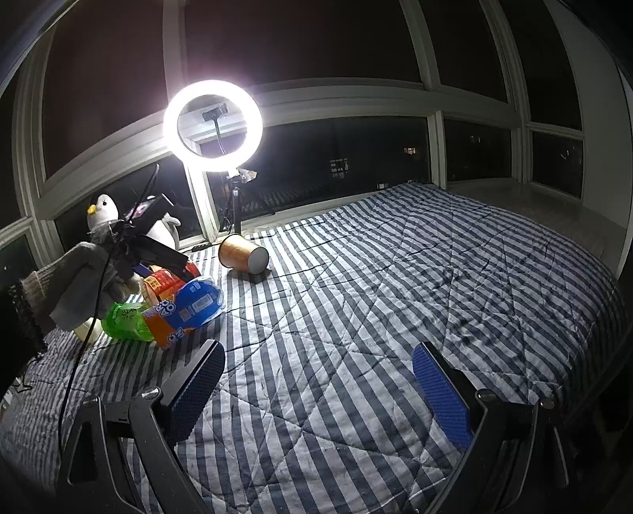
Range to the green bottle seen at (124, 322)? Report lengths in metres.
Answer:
It's roughly 0.294 metres from the lens.
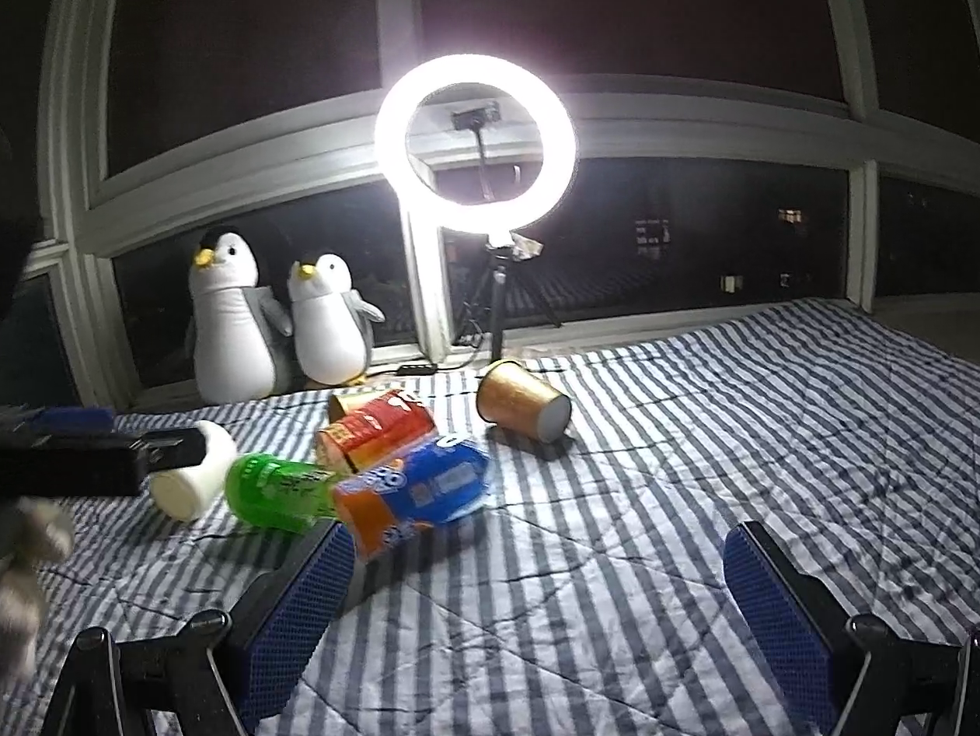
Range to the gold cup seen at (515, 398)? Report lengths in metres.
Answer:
It's roughly 0.483 metres from the lens.
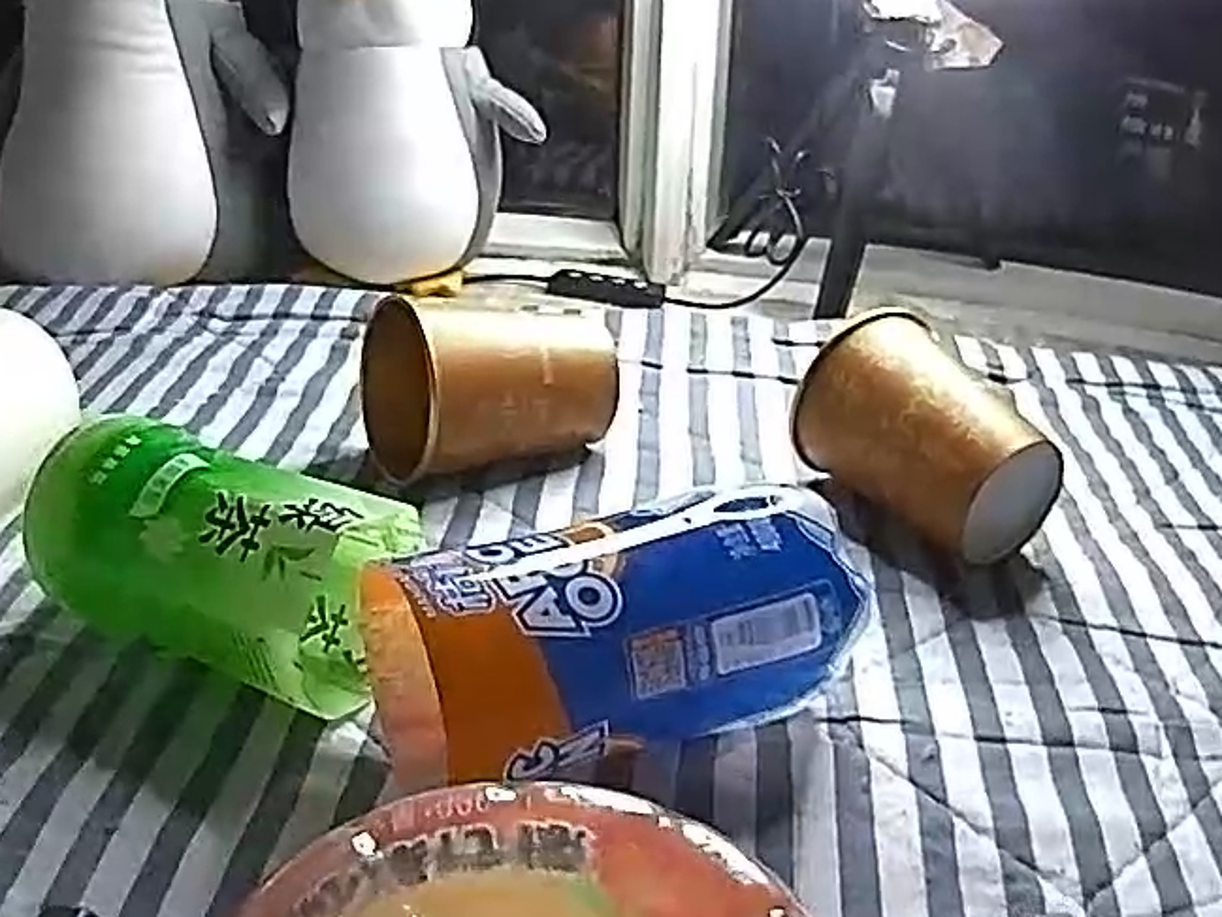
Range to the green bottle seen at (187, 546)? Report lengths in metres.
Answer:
It's roughly 0.314 metres from the lens.
